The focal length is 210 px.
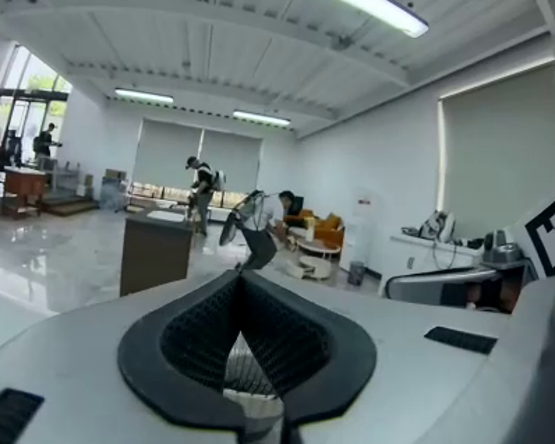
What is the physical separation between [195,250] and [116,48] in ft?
11.204

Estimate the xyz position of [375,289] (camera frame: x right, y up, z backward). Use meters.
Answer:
(1.304, -0.926, -2.820)

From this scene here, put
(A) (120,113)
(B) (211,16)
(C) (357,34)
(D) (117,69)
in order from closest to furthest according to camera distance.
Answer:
(B) (211,16) → (C) (357,34) → (D) (117,69) → (A) (120,113)

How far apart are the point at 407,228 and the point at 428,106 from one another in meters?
1.674

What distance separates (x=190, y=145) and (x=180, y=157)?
0.342 metres

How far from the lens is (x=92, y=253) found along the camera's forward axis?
199.3 cm

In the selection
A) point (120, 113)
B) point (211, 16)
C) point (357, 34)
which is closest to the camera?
point (211, 16)

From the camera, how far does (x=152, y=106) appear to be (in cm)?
374.0

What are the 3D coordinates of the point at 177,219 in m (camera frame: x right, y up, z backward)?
(-0.791, -0.008, -1.585)

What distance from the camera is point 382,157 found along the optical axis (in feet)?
10.565

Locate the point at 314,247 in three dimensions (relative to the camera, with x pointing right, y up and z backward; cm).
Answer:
(48.0, -33.9, -284.0)

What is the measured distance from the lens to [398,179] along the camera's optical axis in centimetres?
299.2

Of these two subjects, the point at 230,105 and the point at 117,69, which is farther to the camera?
the point at 230,105

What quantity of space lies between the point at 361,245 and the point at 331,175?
175.6 centimetres

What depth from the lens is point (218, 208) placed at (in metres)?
4.612

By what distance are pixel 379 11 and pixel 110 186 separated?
556.6 centimetres

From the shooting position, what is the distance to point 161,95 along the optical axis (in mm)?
3005

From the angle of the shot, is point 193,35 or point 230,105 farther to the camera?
point 230,105

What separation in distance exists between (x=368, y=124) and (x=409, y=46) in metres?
1.691

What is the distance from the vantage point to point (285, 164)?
4937mm

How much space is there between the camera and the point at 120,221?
354.8cm

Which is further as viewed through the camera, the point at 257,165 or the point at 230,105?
the point at 257,165

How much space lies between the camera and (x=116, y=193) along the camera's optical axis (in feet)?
13.087
